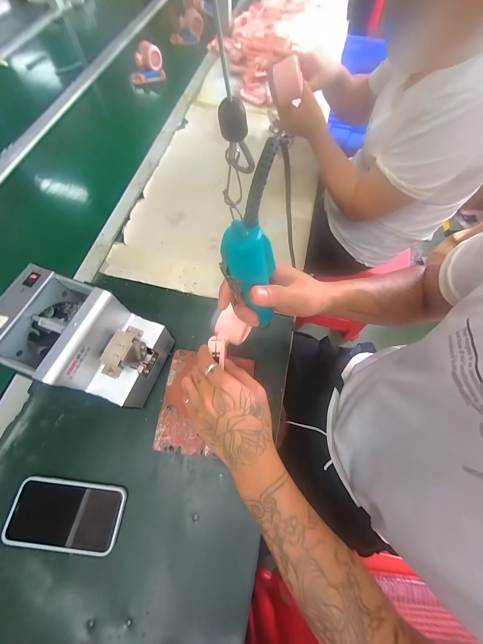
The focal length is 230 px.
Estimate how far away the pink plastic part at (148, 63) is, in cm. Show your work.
Edge pixels: (145, 40), (145, 85)
Physical span: about 14.2 cm
Span in the image = 85 - 40 = 45 px
Depth = focal length * physical span / span in the image = 230 * 14.2 / 45 = 72.6 cm
